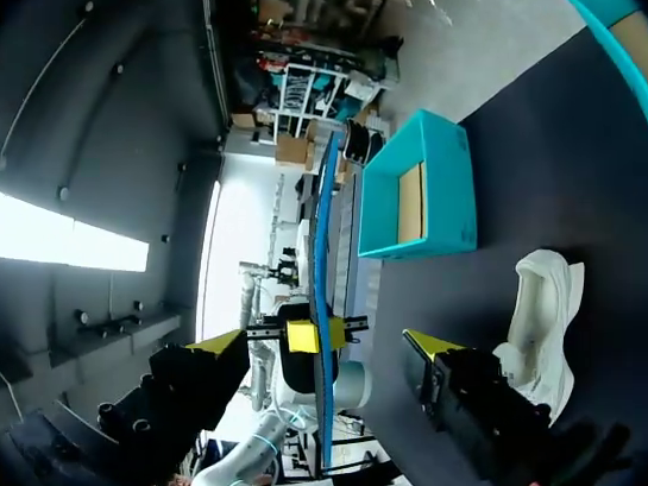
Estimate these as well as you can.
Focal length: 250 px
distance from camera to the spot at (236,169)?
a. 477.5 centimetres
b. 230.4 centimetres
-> a
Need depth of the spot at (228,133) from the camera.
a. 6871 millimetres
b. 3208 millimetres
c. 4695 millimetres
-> c
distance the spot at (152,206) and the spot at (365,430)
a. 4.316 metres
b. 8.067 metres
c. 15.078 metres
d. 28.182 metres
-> a
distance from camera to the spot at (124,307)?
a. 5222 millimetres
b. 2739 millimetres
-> b
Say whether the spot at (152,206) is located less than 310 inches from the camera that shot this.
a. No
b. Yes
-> b
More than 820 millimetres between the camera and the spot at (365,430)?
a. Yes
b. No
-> a
